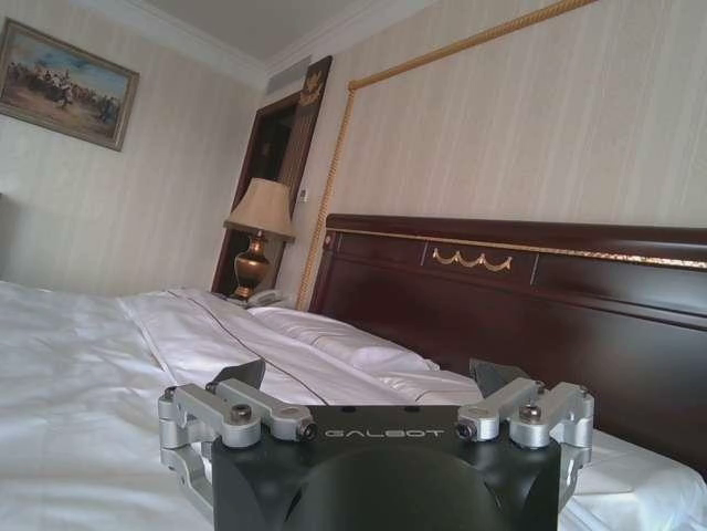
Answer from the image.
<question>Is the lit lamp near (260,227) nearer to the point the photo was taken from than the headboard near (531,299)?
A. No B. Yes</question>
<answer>A</answer>
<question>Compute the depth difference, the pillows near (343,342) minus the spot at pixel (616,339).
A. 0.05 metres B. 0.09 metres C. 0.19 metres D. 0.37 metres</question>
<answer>D</answer>
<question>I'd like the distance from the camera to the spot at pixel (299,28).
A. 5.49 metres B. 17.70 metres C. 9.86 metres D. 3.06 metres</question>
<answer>D</answer>
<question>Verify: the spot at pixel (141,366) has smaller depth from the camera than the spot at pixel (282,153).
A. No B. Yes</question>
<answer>B</answer>
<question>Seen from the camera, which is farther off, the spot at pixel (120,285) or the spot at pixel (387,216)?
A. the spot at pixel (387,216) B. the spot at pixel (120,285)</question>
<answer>B</answer>
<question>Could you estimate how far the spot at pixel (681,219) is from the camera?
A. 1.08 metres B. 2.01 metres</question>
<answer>A</answer>
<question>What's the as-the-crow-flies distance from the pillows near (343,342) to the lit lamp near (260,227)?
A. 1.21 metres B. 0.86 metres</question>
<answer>A</answer>
